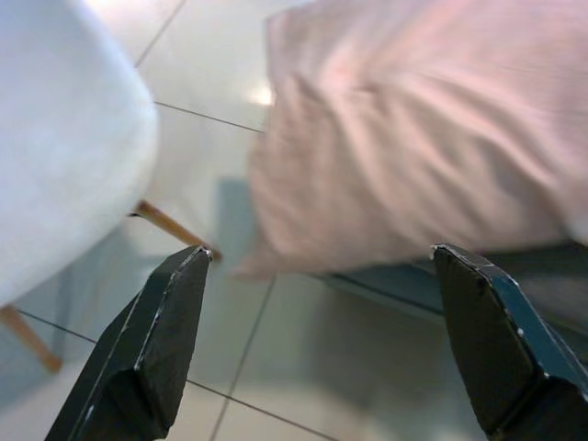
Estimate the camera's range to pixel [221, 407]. approximately 65.7 centimeters
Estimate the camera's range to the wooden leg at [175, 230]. approximately 63.6 centimeters
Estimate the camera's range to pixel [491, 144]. approximately 21.2 centimeters
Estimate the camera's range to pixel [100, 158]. approximately 40.4 centimeters
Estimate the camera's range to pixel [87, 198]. approximately 39.0 centimeters
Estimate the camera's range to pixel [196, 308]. approximately 9.9 centimeters
